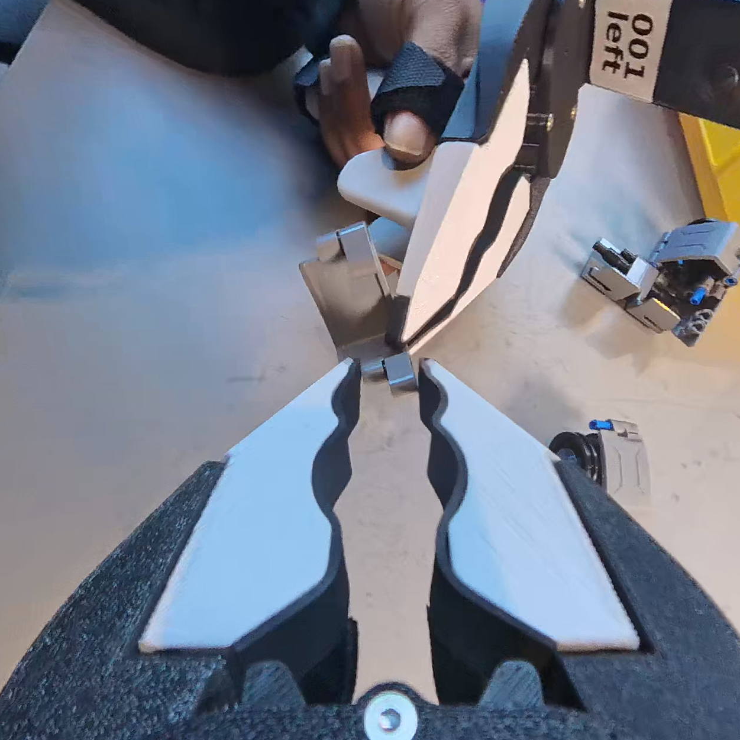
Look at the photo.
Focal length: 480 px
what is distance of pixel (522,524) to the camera about 7.7 centimetres
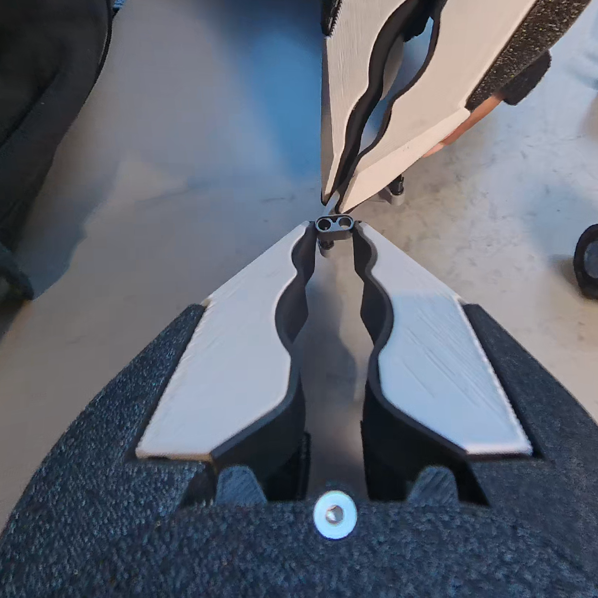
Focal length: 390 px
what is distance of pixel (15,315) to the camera about 18.0 centimetres
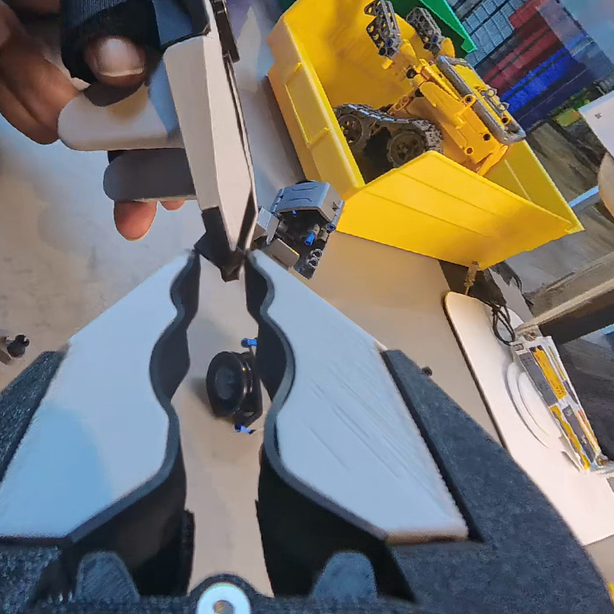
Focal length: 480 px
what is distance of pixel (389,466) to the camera about 7.5 centimetres
